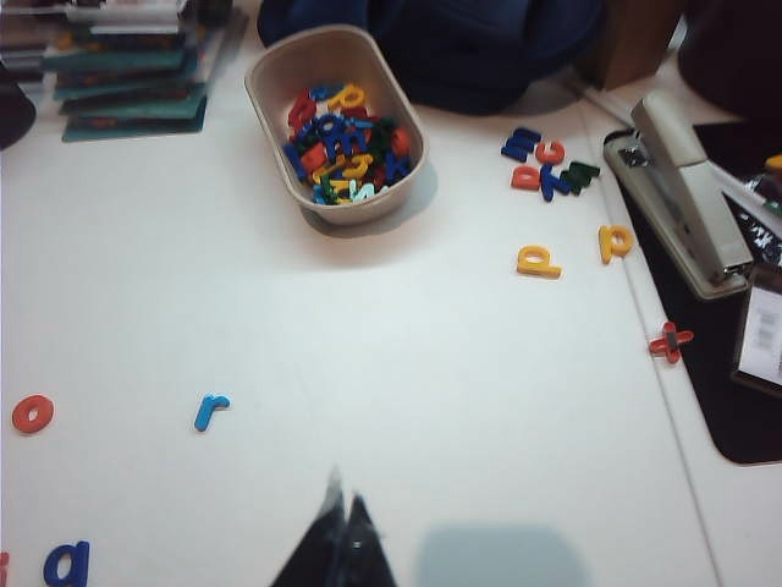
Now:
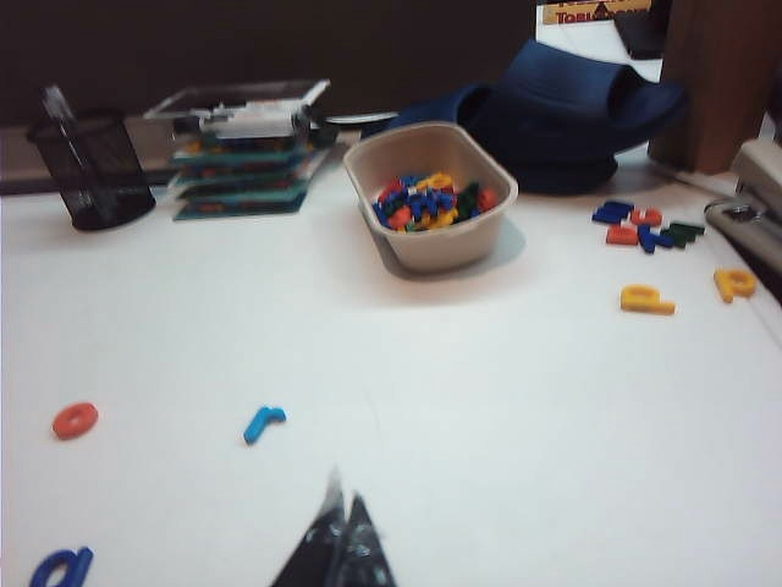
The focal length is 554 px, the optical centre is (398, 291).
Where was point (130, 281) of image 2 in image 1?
[36, 234]
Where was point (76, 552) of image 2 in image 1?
[75, 545]
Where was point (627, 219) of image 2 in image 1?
[533, 154]
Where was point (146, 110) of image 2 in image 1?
out of view
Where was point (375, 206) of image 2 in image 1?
[287, 147]
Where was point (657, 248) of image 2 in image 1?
[556, 195]
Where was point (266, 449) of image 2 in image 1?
[218, 438]
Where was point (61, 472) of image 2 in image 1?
[37, 470]
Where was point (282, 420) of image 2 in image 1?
[227, 406]
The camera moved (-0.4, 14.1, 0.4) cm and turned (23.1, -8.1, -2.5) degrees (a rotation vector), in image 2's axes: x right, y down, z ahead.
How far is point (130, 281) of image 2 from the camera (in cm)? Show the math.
Match in image 1: (36, 234)
Lens distortion: small
With the camera's turn undone = (36, 234) rotated by (-23.1, 8.1, 2.5) degrees = (127, 445)
Parallax in y = 445 - 281 = 164 px
Pixels from centre = 445 - 291 = 154 px
Depth = (focal length * move down - pixels from centre * move ahead) / parallax = (554 * 14.1 - 154 * 0.4) / 164 = (7811.4 - 61.6) / 164 = 7749.8 / 164 = 47.3 cm
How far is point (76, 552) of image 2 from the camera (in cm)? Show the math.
Match in image 1: (75, 545)
Lens distortion: small
With the camera's turn undone = (75, 545) rotated by (-23.1, 8.1, 2.5) degrees = (72, 838)
Parallax in y = 838 - 552 = 286 px
Pixels from centre = 838 - 291 = 547 px
Depth = (focal length * move down - pixels from centre * move ahead) / parallax = (554 * 14.1 - 547 * 0.4) / 286 = (7811.4 - 218.8) / 286 = 7592.6 / 286 = 26.5 cm
